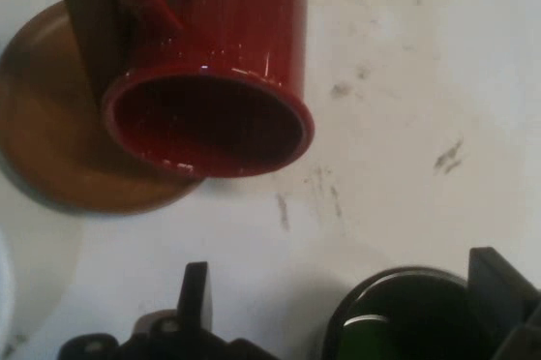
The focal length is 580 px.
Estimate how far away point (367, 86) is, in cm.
38.6
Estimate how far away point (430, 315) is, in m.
0.293
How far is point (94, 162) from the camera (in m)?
0.338
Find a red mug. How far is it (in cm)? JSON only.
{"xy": [206, 104], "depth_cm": 33.0}
